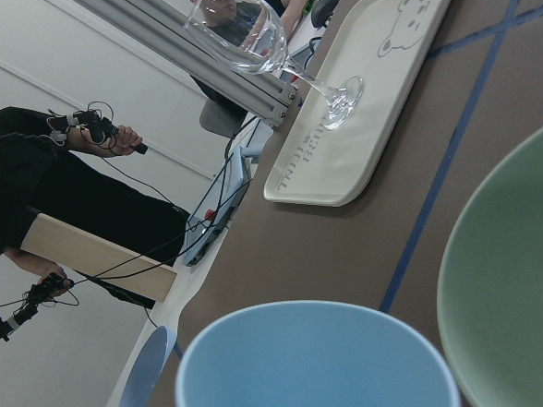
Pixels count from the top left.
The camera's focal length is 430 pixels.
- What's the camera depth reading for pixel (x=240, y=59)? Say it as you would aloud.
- forty-five centimetres
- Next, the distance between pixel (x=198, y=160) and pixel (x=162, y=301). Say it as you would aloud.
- one hundred forty-six centimetres
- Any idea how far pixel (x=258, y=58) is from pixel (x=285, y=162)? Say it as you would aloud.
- sixteen centimetres
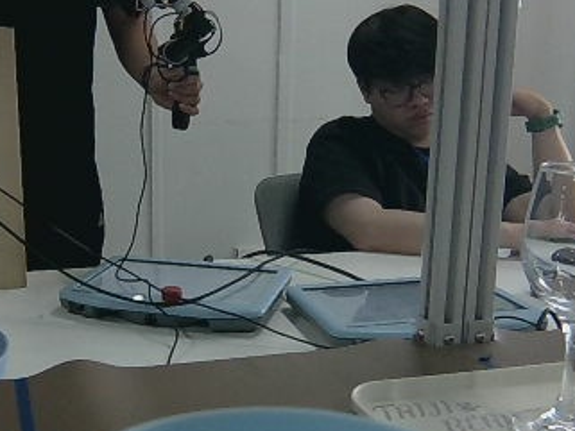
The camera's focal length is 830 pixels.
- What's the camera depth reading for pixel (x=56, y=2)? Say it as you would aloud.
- one hundred twenty-one centimetres
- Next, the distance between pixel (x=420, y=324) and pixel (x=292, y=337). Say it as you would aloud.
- thirty-one centimetres
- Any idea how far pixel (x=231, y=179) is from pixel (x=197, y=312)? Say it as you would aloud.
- one hundred sixty-six centimetres
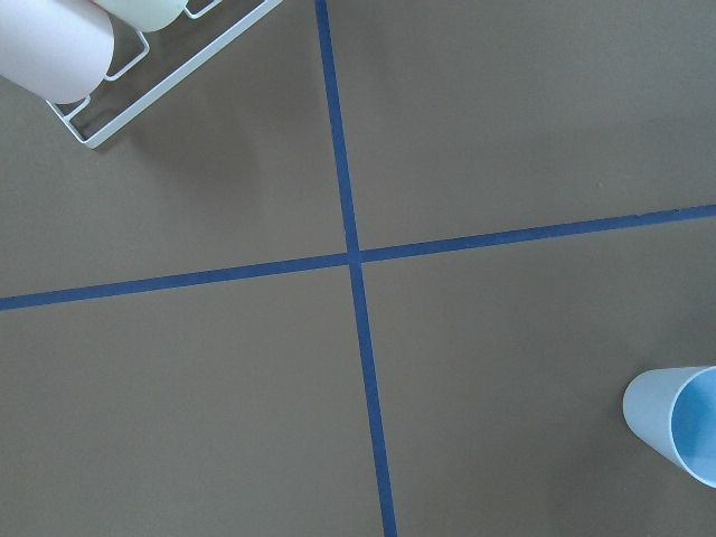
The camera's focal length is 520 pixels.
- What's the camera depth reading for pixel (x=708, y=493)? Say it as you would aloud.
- forty-one centimetres
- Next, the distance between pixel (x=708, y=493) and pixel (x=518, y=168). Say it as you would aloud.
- thirty centimetres
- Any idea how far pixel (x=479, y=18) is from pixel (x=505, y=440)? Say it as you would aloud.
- thirty-five centimetres
